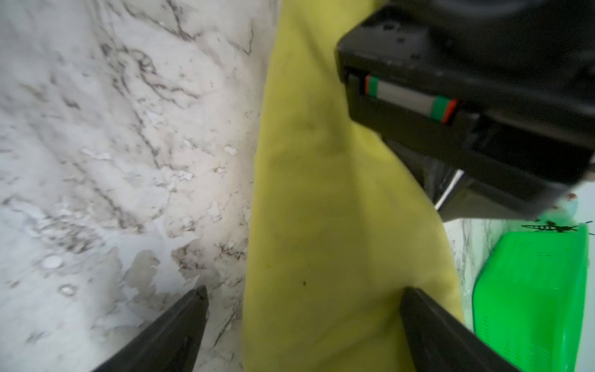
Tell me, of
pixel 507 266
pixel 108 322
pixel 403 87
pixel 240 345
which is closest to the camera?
pixel 403 87

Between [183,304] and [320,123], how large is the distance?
0.088 metres

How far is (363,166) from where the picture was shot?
0.286 ft

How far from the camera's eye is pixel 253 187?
113mm

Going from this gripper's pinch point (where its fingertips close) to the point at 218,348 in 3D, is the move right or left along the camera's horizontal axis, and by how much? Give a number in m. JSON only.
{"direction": "left", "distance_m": 0.041}

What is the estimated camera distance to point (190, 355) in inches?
3.33

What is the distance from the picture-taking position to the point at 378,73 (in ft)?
0.220

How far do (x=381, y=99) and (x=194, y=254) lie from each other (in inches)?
3.97

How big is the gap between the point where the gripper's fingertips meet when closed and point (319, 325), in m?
0.014

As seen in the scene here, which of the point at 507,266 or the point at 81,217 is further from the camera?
the point at 507,266

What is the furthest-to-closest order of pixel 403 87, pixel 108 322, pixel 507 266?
pixel 507 266
pixel 108 322
pixel 403 87

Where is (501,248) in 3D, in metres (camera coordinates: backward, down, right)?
(-0.392, 0.112, 0.385)

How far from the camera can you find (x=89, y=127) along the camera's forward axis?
7.9cm

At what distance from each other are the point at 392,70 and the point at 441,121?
0.067 ft

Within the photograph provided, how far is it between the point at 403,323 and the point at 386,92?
9.1cm

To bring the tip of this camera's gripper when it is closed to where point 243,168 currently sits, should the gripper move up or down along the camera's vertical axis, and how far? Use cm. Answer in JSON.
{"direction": "up", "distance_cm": 5.9}

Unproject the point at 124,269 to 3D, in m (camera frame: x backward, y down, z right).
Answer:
(-0.087, 0.033, -0.072)

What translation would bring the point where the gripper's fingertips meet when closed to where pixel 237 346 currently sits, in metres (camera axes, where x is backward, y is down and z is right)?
(-0.016, 0.029, -0.033)

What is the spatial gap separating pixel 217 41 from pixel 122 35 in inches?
1.44

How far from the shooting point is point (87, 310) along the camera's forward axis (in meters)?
0.083

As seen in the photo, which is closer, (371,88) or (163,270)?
(371,88)

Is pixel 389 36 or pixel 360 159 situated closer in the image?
pixel 389 36

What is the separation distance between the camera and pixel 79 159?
3.09 inches

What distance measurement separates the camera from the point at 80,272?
8.1 cm

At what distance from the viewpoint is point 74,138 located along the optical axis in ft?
0.254

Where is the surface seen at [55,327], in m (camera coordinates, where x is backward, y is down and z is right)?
(-0.079, 0.050, -0.092)

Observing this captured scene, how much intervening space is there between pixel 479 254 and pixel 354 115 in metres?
0.424
